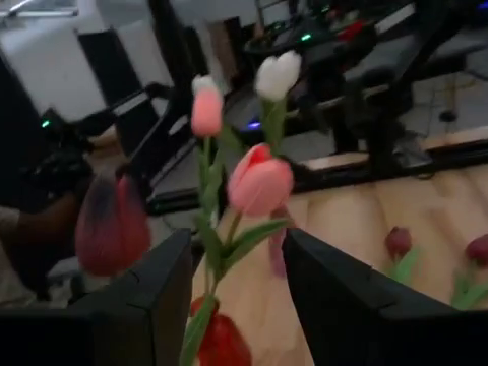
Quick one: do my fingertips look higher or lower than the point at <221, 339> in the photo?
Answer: Higher.
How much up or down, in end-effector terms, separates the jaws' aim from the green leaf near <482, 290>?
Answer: Down: 19.0 cm.
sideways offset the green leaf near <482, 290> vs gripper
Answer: Right: 30.1 cm.
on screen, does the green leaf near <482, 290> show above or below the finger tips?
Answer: Below.
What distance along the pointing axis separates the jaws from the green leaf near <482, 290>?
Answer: ~21.3 cm.
